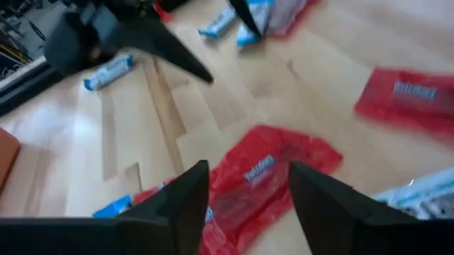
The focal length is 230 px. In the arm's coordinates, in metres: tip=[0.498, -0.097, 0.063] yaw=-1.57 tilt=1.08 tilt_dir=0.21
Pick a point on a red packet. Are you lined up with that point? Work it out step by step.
Red packet: at (259, 173)
Going straight down, the gripper lands at: (277, 211)
Offset right in the picture ≈ -0.008 m
Offset up in the picture ≈ 0.027 m
Picture right, in the arm's axes = (cos(yaw), sin(yaw)) = (cos(-1.57), sin(-1.57)) = (0.001, -1.000)
Picture up, in the arm's axes = (-sin(yaw), cos(yaw)) = (1.000, 0.001)
Move = offset right × picture right + offset up × picture up = -0.008 × (0.001, -1.000) + 0.027 × (1.000, 0.001) = (0.027, 0.008) m
New position = tip + move = (0.498, -0.097) + (0.027, 0.008) = (0.525, -0.089) m
Distance to move = √(0.027² + 0.008²) = 0.028 m
Lined up (within 0.02 m)? 0.028 ≥ 0.02, so no
